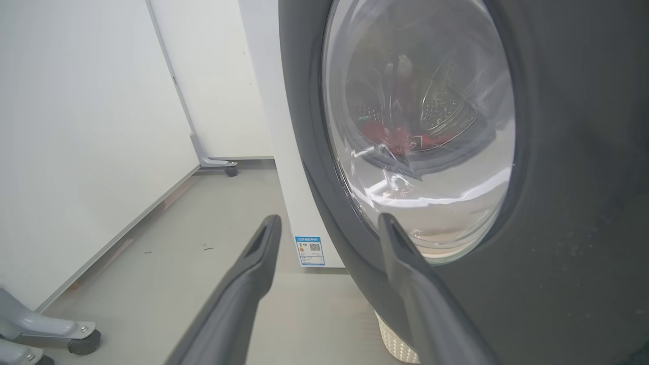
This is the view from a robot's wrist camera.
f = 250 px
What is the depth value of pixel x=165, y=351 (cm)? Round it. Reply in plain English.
Pixel x=165, y=351 sits 48 cm from the camera.
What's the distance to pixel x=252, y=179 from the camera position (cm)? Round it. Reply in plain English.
Seen from the camera, pixel x=252, y=179 lies at a depth of 107 cm.
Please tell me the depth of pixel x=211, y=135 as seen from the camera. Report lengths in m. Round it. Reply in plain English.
Pixel x=211, y=135 is at a depth of 1.08 m.
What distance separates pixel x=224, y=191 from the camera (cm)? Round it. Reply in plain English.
From the viewpoint of this photo, pixel x=224, y=191 is 100 cm away.
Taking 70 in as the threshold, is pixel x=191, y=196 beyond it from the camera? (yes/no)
No.
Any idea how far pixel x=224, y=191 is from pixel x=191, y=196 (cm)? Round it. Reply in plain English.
The straight-line distance between pixel x=224, y=191 and pixel x=191, y=196 is 13 cm.
